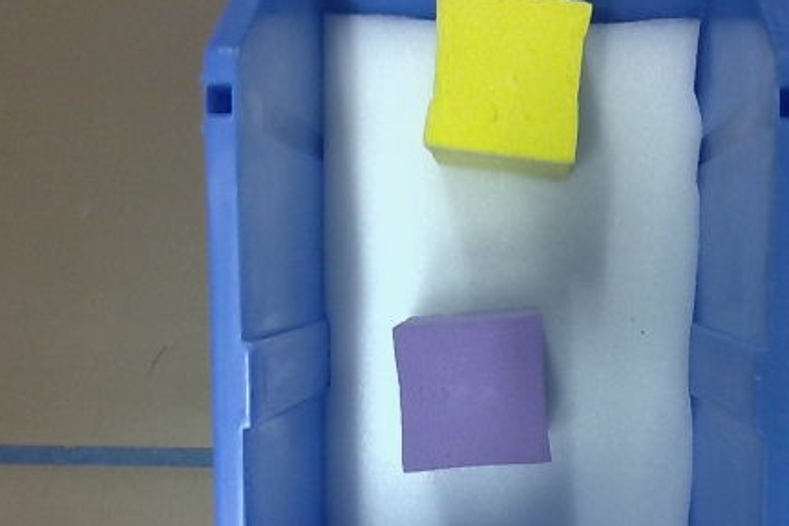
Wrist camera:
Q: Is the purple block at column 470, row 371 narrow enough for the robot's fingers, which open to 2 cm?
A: no
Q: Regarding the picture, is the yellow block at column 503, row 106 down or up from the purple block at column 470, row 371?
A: up
